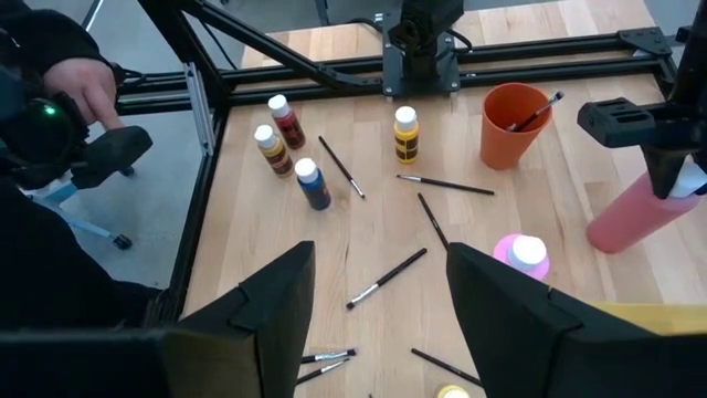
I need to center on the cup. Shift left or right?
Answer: Right.
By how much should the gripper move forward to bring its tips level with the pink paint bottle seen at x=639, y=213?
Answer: 24 cm.
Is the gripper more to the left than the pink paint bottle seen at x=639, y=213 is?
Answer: Yes.
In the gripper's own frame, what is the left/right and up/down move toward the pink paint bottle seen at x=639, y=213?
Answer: Right: 28 cm, down: 9 cm.
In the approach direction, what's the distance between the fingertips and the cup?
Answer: 39 cm.
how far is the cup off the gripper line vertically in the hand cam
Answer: Up: 1 cm.
